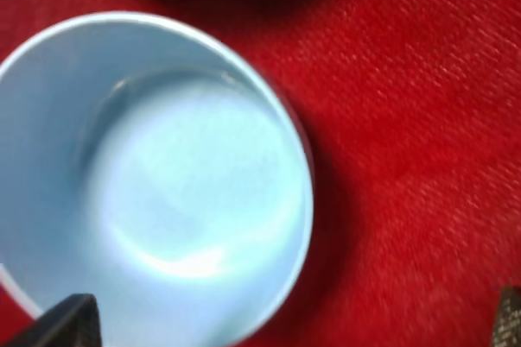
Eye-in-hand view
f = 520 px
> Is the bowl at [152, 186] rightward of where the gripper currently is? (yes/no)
No
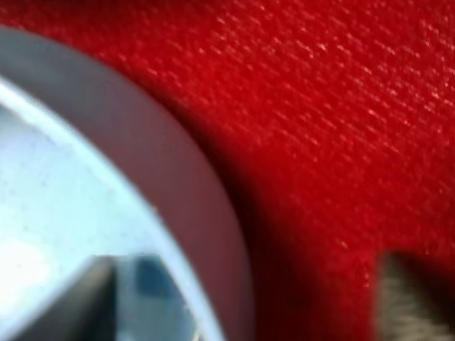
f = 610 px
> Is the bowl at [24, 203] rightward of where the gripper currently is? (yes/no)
No
